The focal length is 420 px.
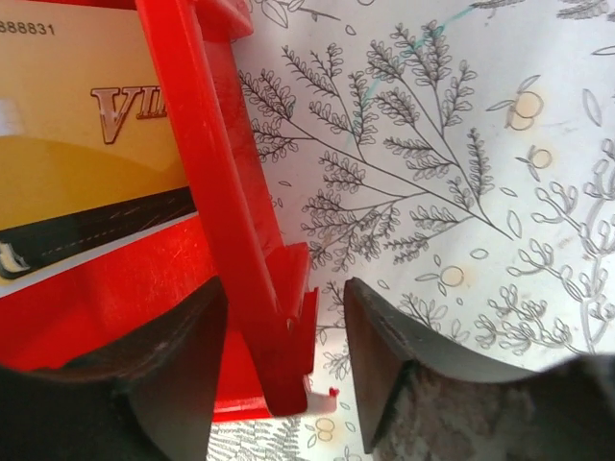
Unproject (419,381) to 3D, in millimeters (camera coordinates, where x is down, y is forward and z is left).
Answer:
(25, 69, -18)

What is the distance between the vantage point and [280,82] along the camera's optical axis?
156 millimetres

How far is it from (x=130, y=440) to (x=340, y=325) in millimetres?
128

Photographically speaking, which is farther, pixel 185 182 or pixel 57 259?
pixel 185 182

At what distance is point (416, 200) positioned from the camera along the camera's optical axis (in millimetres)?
165

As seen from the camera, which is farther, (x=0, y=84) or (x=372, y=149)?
(x=372, y=149)

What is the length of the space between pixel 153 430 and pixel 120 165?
3.08 inches

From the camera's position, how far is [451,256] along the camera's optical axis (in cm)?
17.0

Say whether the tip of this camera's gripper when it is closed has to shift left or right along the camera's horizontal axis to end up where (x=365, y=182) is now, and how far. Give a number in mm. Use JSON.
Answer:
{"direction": "right", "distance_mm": 31}

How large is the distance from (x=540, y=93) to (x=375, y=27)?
0.063 metres

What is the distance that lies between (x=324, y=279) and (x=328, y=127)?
0.206 ft

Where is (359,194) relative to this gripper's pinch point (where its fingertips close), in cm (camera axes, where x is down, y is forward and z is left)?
(-3.4, 1.7, -2.9)

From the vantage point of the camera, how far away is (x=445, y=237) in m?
0.168

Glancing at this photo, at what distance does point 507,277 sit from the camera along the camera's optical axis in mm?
171

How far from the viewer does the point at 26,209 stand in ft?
0.330

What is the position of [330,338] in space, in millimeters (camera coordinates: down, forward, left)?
(48, 185, -10)

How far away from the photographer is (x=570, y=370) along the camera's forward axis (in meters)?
0.038

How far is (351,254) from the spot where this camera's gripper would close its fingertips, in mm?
37

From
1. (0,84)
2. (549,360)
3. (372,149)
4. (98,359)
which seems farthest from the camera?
(549,360)

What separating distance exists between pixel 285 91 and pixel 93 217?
0.083 meters

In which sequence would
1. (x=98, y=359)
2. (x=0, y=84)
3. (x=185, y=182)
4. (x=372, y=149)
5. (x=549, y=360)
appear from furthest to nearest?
(x=549, y=360) → (x=372, y=149) → (x=185, y=182) → (x=0, y=84) → (x=98, y=359)

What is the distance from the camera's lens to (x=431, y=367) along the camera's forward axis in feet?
0.236

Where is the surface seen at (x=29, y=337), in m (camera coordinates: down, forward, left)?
(0.042, 0.154, 0.108)

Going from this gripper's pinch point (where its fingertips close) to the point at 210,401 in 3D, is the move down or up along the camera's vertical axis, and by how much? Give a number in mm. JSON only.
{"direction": "down", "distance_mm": 31}

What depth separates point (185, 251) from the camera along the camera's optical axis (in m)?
0.177
